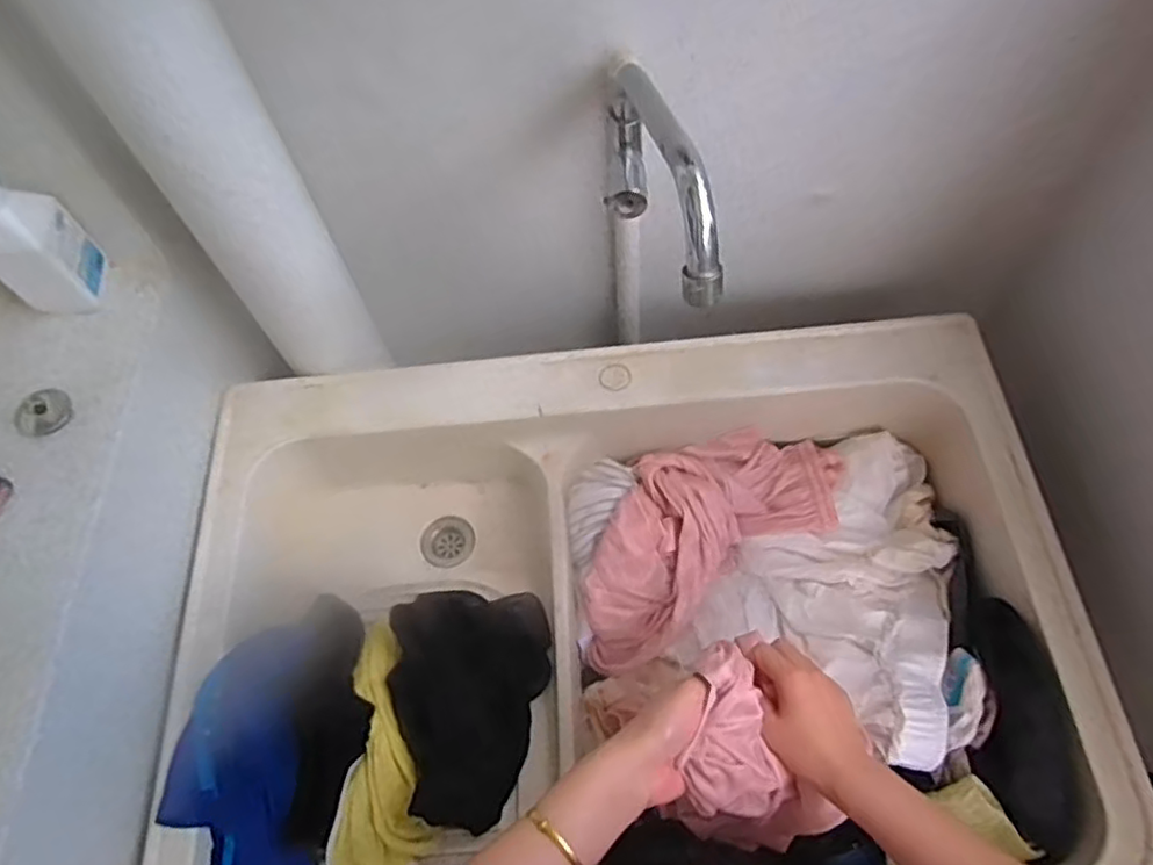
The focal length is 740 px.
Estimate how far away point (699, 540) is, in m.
0.81
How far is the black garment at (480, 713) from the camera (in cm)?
72.1
